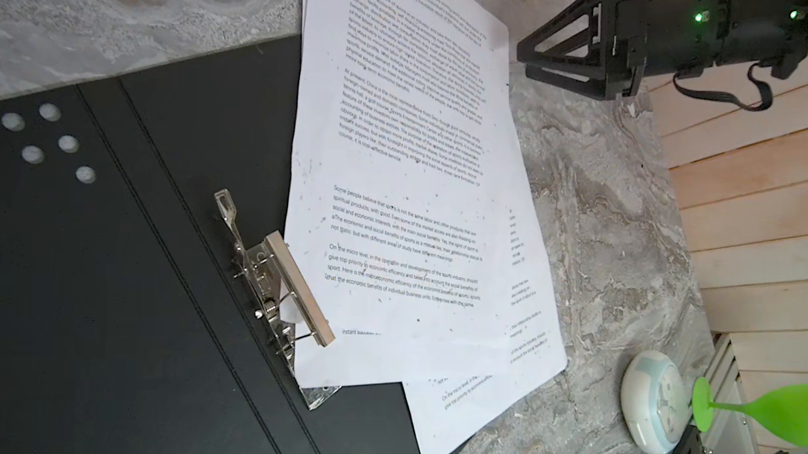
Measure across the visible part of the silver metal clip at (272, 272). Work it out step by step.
Real size ≈ 3.1 cm
Edge pixels: (247, 286), (295, 261)
Size in the image = √((295 - 247)² + (286 - 261)²) = 54 px
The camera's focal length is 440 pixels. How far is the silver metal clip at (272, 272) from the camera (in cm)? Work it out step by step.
Distance = focal length · real size / size in the image = 440 · 3.1 / 54 = 25.3 cm
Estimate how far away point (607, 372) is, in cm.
49.7
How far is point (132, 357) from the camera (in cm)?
22.0
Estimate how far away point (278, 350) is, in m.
0.262
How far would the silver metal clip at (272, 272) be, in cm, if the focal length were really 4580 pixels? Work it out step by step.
Distance = focal length · real size / size in the image = 4580 · 3.1 / 54 = 262.9 cm
